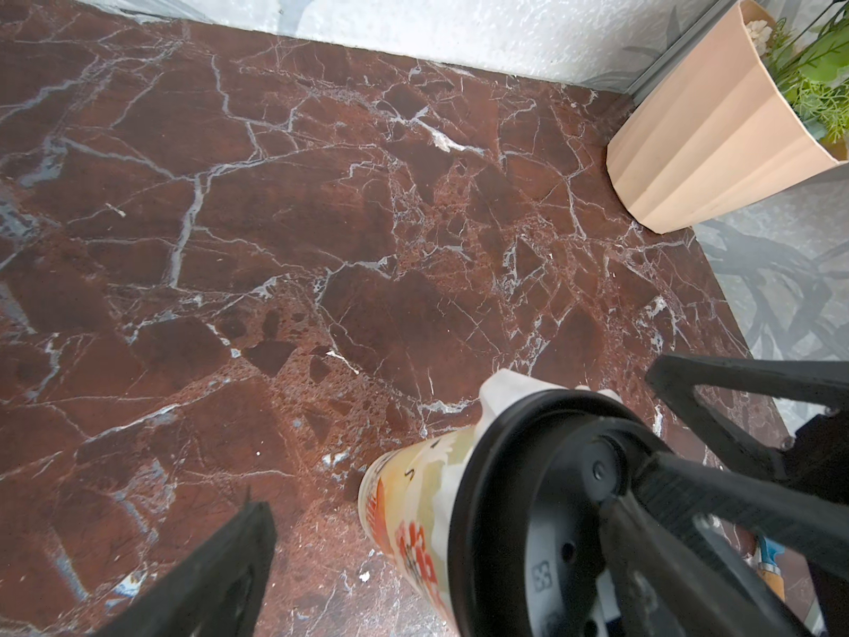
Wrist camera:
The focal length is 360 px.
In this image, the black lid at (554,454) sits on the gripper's right.
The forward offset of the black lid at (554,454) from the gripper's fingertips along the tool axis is 0.9 cm.
